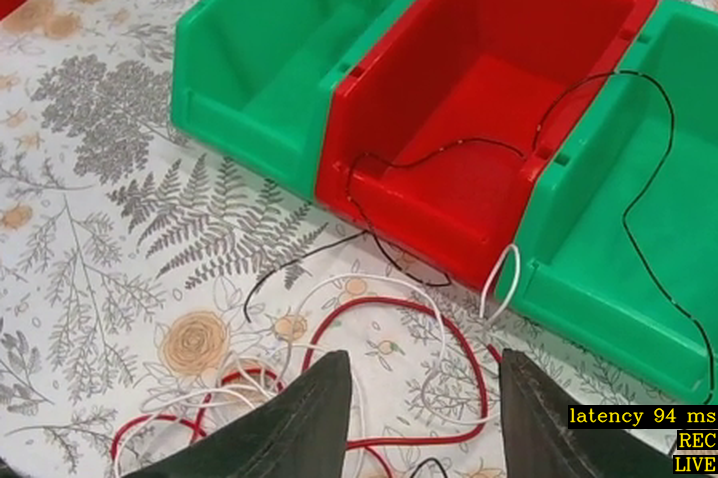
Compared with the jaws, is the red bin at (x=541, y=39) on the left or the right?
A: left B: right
B

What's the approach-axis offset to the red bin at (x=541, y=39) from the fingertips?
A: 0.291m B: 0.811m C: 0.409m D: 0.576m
A

